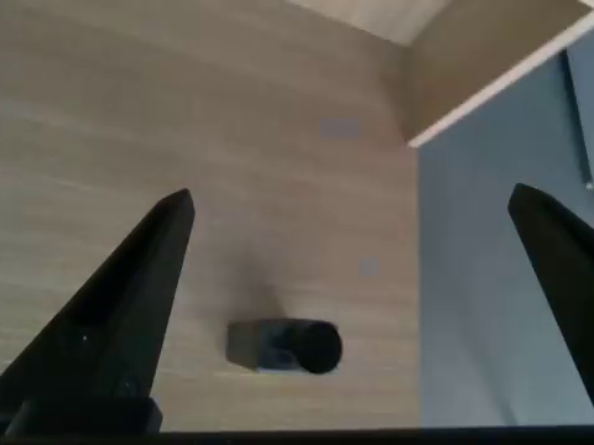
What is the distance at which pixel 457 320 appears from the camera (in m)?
1.42

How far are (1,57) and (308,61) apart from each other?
0.902 ft

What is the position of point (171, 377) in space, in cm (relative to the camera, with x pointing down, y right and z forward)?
(12.4, -10.0, 33.0)

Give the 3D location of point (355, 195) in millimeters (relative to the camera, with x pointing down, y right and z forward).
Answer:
(-29, 64, 431)

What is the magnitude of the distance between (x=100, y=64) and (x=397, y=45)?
33.1 centimetres

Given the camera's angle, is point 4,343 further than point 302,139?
No

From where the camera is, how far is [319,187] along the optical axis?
417 mm

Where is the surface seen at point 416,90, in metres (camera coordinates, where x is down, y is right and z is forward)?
(-0.154, 0.140, 0.463)

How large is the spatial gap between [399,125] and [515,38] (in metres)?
0.16

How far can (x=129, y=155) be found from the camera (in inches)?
13.91

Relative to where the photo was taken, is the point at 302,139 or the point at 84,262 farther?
the point at 302,139

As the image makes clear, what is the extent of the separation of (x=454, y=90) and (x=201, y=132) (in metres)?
0.26

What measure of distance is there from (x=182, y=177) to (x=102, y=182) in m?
0.06

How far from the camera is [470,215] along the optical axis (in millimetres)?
1551

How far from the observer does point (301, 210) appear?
40.3 cm

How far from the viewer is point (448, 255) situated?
1.47m

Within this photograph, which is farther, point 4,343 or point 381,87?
point 381,87

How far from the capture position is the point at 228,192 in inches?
14.93

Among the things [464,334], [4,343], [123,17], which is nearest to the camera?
[4,343]

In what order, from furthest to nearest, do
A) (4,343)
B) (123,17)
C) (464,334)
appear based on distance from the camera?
1. (464,334)
2. (123,17)
3. (4,343)

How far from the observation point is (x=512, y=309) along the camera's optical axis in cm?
152.1

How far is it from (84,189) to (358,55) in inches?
12.78

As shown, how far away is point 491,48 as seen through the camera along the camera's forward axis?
1.184 feet
